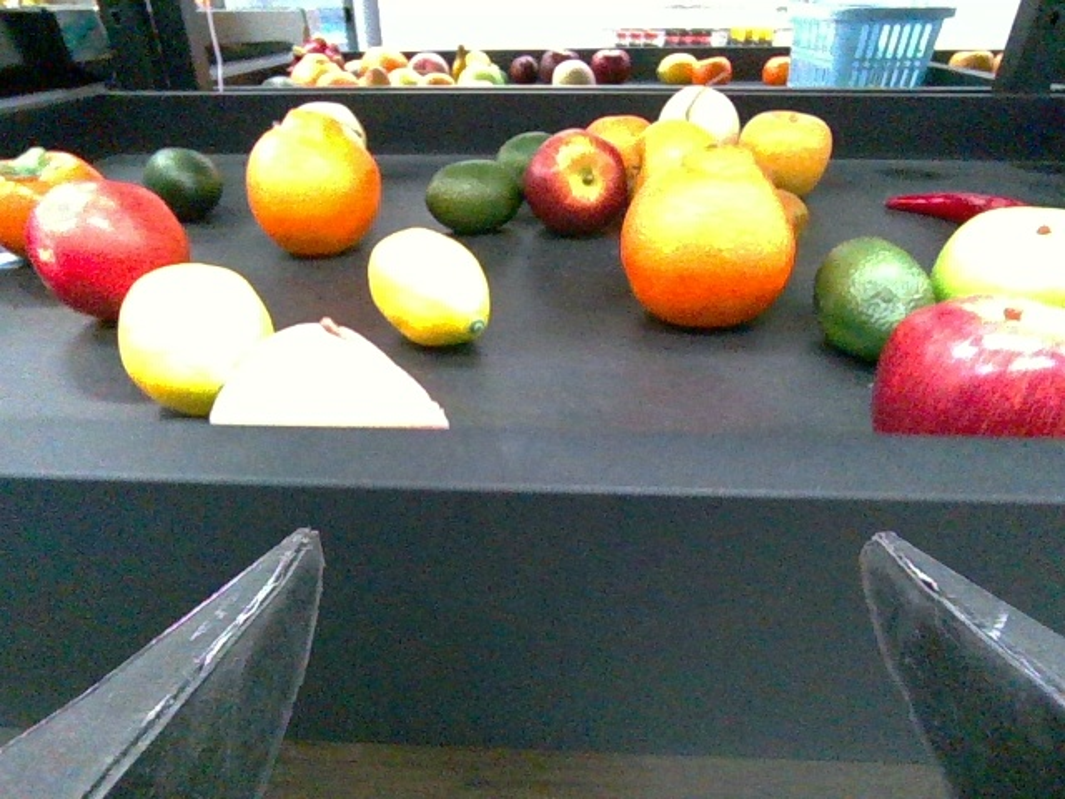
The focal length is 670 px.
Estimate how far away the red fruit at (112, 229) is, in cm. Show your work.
Real span ≈ 8.1 cm
Endpoints: (45, 285), (156, 195)
Span in the image = √((156 - 45)² + (285 - 195)²) = 143 px
Depth = focal length · real span / span in the image = 670 · 8.1 / 143 = 38.0 cm
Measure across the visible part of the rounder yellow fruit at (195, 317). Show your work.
Real span ≈ 7.0 cm
Endpoints: (139, 388), (232, 272)
Span in the image = √((232 - 139)² + (388 - 272)²) = 149 px
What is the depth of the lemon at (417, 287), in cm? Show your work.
Real span ≈ 6.6 cm
Endpoints: (368, 287), (488, 287)
Span in the image = 488 - 368 = 120 px
Depth = focal length · real span / span in the image = 670 · 6.6 / 120 = 36.9 cm
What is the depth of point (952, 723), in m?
0.081
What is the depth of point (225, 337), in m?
0.289
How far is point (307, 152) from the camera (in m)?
0.462
